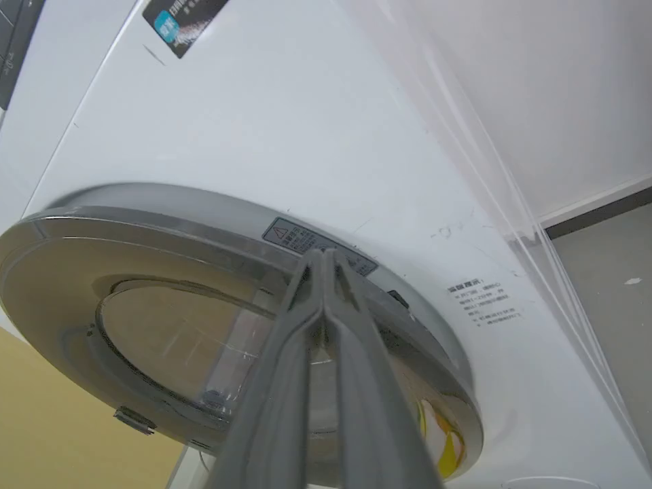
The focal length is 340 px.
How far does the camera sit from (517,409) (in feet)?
1.02

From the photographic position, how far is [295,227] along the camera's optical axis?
0.675 ft

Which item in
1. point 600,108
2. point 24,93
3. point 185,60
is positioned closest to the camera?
point 185,60

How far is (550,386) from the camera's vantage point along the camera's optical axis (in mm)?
277

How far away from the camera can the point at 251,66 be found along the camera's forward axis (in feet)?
0.50

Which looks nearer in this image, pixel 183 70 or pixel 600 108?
pixel 183 70

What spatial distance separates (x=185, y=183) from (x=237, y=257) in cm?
7.6

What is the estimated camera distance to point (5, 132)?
215 millimetres

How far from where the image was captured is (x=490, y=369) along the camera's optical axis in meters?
0.28

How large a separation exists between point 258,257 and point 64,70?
0.503 feet

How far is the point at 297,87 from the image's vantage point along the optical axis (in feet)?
0.51

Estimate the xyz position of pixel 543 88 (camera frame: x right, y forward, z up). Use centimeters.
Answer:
(37.6, 57.6, 27.0)

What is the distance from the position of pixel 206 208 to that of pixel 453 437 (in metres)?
0.24

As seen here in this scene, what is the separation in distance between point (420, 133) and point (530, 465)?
43.6cm

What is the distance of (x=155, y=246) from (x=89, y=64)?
10.4cm

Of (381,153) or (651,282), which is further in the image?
(651,282)

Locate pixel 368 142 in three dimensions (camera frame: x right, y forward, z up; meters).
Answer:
(0.021, 0.166, 0.051)

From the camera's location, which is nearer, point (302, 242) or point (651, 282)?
point (302, 242)

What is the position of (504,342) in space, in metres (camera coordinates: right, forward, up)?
(0.131, 0.248, -0.072)

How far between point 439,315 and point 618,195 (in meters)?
0.69

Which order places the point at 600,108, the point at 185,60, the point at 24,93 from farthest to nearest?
1. the point at 600,108
2. the point at 24,93
3. the point at 185,60

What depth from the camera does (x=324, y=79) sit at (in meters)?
0.15

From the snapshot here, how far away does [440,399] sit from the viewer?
21.3cm
